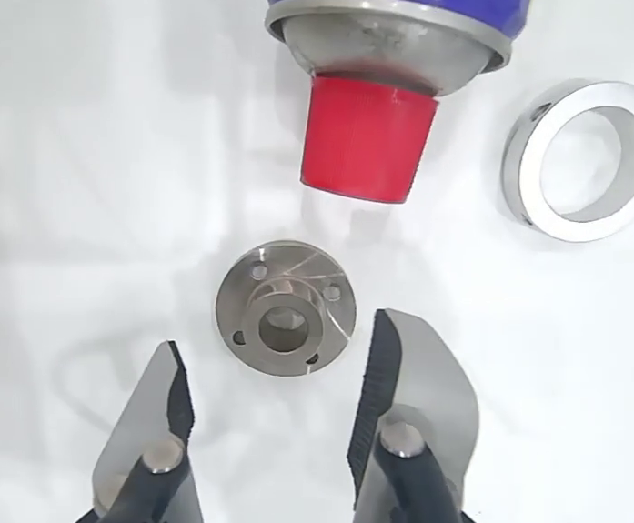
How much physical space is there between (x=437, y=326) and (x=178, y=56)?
14.5 cm

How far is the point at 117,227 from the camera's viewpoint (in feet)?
0.579

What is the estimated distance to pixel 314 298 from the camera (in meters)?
0.173

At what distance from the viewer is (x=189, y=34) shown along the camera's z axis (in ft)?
0.521

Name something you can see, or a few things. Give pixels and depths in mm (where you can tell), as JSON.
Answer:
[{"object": "metal ring", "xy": [585, 161]}, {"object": "red cap", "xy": [367, 135], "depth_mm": 121}, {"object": "small metal flange", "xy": [286, 309], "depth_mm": 175}]

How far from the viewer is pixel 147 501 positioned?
0.071 metres

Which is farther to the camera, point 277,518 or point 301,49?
point 277,518

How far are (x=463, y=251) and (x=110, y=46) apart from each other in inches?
5.96

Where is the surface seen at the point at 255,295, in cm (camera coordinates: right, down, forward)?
(-2.6, 1.6, 17.3)

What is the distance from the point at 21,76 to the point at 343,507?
0.785ft

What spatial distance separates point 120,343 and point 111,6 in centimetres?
13.2

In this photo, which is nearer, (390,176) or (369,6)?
(369,6)

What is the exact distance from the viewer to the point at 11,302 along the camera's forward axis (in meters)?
0.185

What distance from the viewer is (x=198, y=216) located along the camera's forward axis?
0.577 feet

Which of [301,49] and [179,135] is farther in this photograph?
[179,135]

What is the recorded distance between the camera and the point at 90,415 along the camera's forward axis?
0.655 feet

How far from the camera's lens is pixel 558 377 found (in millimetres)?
193

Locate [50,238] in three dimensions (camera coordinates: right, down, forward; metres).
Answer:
(-0.113, -0.008, 0.178)
